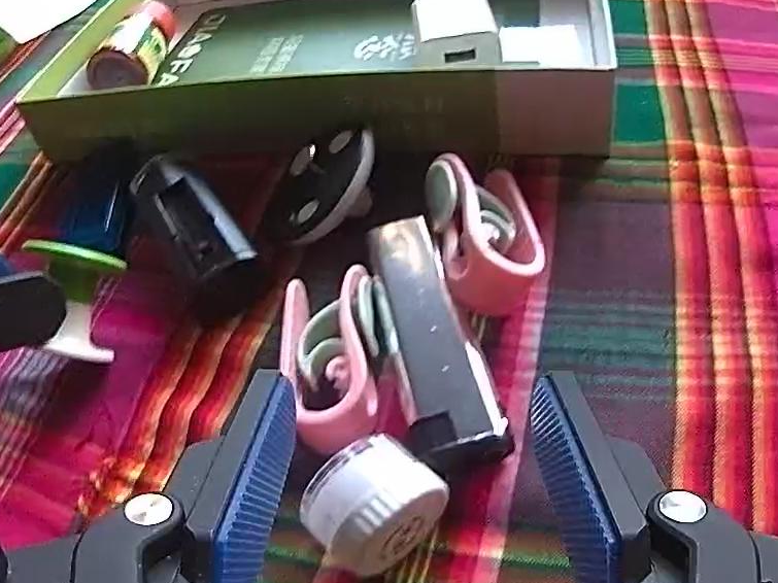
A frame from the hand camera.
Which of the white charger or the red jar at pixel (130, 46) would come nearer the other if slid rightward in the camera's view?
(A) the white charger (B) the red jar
(B)
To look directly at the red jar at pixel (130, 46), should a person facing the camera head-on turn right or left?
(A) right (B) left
(A)
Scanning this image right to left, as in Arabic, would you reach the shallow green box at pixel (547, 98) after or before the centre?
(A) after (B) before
(B)
